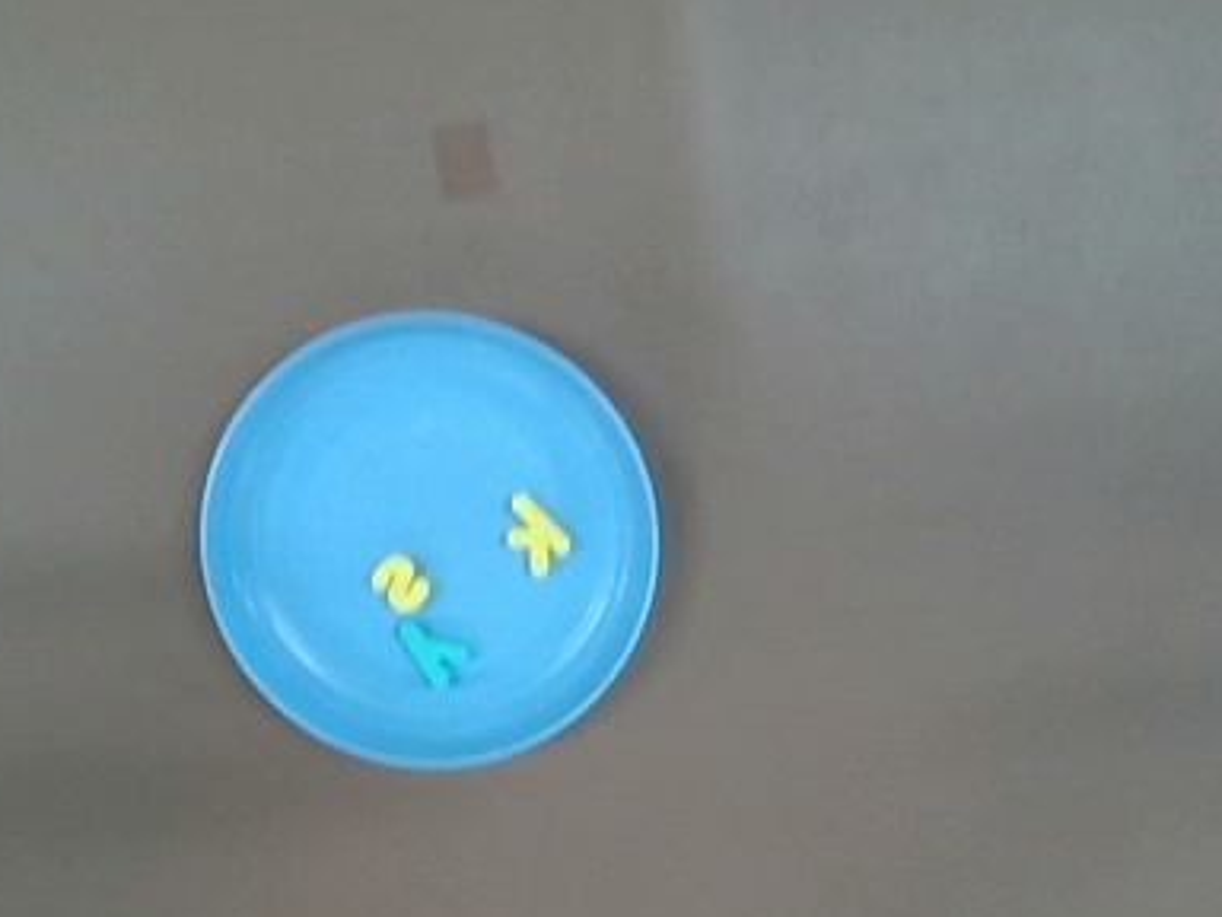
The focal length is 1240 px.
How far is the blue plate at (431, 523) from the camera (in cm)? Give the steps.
Real span ≈ 19.7 cm
Edges: (202, 539), (657, 539)
Span in pixels = 657 - 202 = 455 px
Distance from the camera = focal length × real span / span in pixels = 1240 × 19.7 / 455 = 53.7 cm
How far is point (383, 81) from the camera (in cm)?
51.3
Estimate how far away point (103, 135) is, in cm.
51.7
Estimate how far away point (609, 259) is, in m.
0.530
